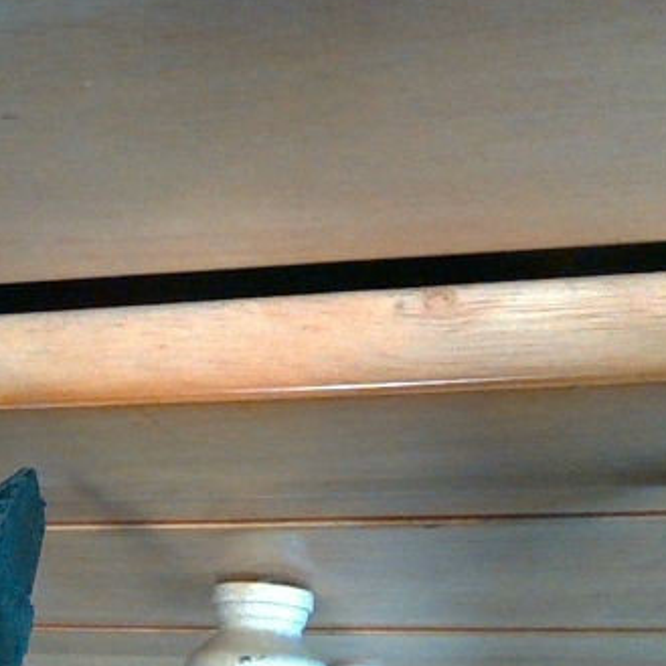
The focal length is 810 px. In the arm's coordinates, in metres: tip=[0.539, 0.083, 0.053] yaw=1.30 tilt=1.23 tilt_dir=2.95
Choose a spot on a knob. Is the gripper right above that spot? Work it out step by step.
Knob: pixel (260, 646)
Spot straight below the gripper: (354, 488)
Error right in the picture ≈ -0.021 m
Error up in the picture ≈ -0.006 m
Picture right, in the arm's axes = (cos(yaw), sin(yaw)) = (cos(1.30), sin(1.30)) = (0.267, 0.964)
Picture up, in the arm's axes = (-sin(yaw), cos(yaw)) = (-0.964, 0.267)
Move = error right × picture right + error up × picture up = -0.021 × (0.267, 0.964) + (-0.006) × (-0.964, 0.267) = (0.000, -0.022) m
New position = tip + move = (0.539, 0.083) + (0.000, -0.022) = (0.539, 0.061) m
Distance to move = √(0.000² + (-0.022)²) = 0.022 m
Lined up (within 0.02 m)? 0.022 ≥ 0.02, so no
